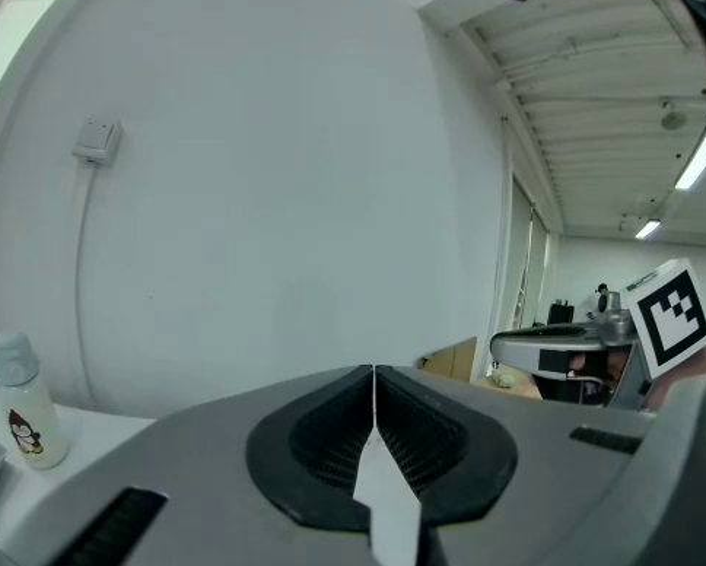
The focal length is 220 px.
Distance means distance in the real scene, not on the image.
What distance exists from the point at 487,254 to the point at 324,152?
1.179 m

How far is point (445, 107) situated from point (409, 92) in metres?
0.281

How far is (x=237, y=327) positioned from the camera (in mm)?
477

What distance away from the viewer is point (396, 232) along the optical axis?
720 millimetres

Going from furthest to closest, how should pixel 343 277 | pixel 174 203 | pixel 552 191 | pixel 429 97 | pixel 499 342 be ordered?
pixel 552 191 > pixel 429 97 > pixel 343 277 > pixel 174 203 > pixel 499 342

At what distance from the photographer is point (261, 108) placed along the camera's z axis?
0.411m

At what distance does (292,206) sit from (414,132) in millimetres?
576

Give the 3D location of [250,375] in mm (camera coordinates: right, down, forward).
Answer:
(-254, 231, 508)

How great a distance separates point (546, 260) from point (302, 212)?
5.141 m

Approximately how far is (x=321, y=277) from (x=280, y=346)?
8.11 inches

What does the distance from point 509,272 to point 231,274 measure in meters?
2.658

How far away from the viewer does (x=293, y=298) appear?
54.8 centimetres

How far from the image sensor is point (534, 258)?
2.960m

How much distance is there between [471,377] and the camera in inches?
53.80

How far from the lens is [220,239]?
0.430m

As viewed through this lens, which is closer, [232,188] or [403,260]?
[232,188]

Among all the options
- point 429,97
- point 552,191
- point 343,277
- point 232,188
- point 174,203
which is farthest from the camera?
point 552,191

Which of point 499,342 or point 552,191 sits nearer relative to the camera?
point 499,342

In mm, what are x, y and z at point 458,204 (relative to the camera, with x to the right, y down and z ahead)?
(506, -371, 946)

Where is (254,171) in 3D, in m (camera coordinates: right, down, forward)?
(-0.225, -0.247, 0.440)

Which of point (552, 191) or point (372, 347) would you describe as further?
point (552, 191)

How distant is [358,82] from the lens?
530mm

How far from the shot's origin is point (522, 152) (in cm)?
158.6
